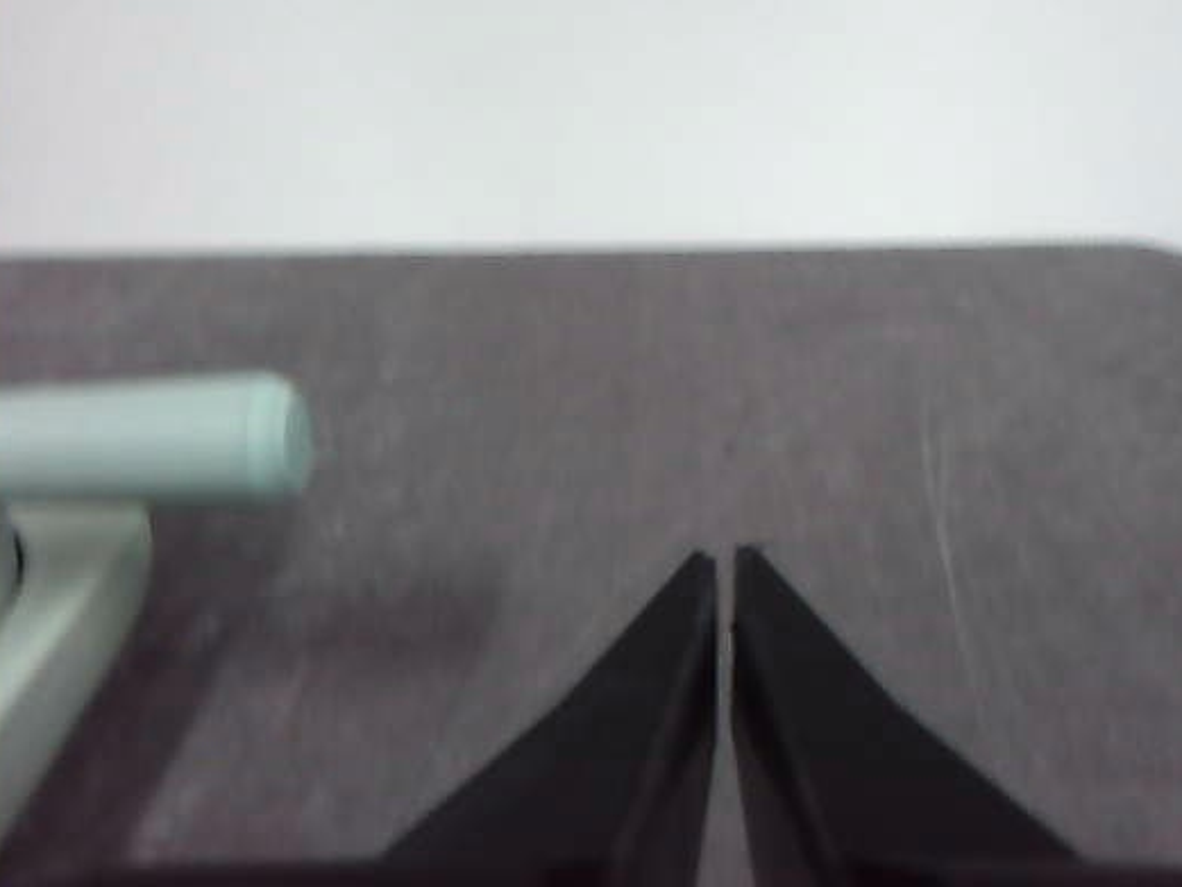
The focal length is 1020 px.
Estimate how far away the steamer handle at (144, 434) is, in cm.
27.0
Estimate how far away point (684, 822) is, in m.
0.095
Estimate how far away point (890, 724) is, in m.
0.082
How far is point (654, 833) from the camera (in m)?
0.079
